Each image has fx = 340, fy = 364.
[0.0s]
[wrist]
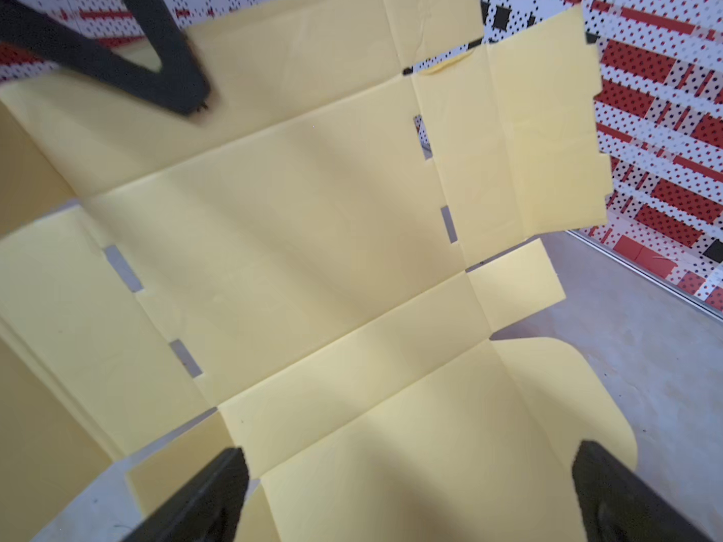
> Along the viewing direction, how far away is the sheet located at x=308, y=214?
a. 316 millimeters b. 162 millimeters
b. 162 millimeters
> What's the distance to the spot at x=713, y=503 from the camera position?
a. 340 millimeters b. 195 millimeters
b. 195 millimeters
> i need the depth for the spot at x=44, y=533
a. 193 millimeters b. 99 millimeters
a. 193 millimeters
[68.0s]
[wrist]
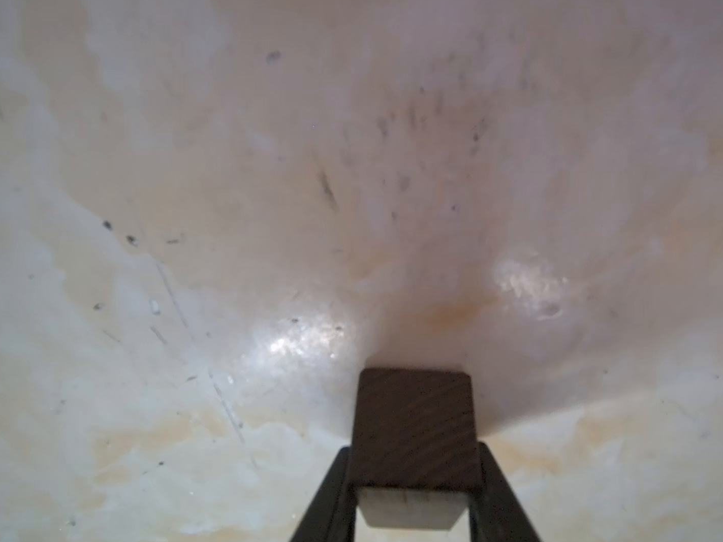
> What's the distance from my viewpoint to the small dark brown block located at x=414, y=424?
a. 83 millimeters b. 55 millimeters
a. 83 millimeters
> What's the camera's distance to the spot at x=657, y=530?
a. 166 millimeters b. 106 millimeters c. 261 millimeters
b. 106 millimeters
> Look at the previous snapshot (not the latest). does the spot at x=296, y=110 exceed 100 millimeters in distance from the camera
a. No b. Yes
b. Yes
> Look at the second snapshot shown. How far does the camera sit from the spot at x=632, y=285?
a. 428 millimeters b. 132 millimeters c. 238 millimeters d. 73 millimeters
d. 73 millimeters
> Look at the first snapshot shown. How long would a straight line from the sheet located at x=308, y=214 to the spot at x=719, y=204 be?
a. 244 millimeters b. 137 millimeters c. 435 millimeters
c. 435 millimeters
